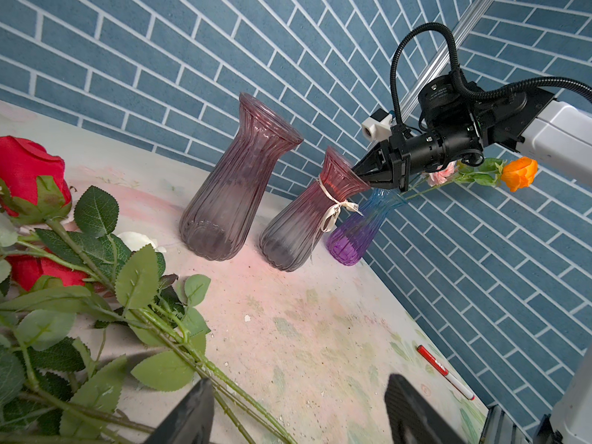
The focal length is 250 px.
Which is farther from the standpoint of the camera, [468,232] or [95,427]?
[468,232]

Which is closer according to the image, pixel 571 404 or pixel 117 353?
pixel 117 353

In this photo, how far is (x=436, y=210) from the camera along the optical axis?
2.487 ft

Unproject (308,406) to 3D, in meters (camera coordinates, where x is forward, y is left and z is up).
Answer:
(0.290, -0.015, -0.212)

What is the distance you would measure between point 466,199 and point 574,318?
1.119ft

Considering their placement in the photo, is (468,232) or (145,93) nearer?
(145,93)

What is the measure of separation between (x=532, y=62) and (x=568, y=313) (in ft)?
1.921

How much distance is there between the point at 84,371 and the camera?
0.199 metres

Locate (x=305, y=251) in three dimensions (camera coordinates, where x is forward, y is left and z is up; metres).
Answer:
(0.489, -0.019, -0.058)

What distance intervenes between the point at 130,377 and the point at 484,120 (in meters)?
0.511

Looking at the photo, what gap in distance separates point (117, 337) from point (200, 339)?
0.261 feet

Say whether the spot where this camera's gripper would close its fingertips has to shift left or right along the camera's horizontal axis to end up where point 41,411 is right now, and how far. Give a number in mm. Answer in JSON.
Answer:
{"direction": "left", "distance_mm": 173}

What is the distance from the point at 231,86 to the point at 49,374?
1.795 ft

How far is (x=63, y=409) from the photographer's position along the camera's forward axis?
0.169 m

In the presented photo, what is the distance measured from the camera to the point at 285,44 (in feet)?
1.896

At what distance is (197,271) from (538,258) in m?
0.764

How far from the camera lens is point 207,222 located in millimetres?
358

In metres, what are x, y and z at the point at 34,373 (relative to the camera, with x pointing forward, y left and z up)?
(0.167, 0.182, -0.098)

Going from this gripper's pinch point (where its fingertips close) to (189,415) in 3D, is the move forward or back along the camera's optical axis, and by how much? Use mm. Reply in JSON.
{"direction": "back", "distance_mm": 21}

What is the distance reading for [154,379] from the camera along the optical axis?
0.655ft

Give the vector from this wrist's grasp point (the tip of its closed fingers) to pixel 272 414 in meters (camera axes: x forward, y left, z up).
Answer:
(0.169, 0.026, -0.140)

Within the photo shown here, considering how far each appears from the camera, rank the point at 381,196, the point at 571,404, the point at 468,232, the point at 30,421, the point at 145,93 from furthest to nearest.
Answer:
1. the point at 468,232
2. the point at 381,196
3. the point at 145,93
4. the point at 571,404
5. the point at 30,421

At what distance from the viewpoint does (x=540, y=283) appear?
57.5 centimetres

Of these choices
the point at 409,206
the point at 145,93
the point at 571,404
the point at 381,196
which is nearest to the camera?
the point at 571,404

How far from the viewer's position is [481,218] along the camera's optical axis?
26.68 inches

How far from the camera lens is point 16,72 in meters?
0.407

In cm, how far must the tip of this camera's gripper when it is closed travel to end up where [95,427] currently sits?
18.3
